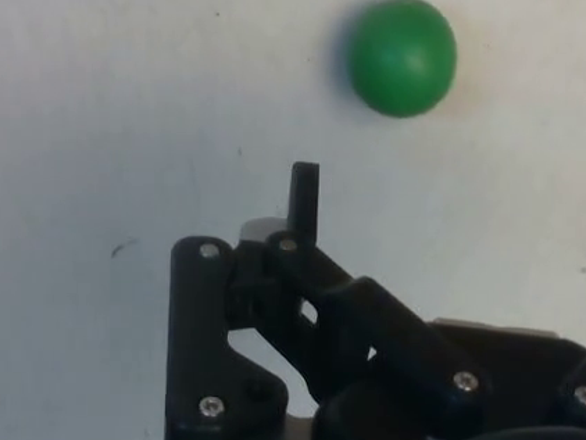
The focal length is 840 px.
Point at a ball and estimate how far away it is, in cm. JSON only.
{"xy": [400, 56], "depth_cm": 31.3}
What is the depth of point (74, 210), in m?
0.394
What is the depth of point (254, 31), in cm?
34.4
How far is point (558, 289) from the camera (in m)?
0.426
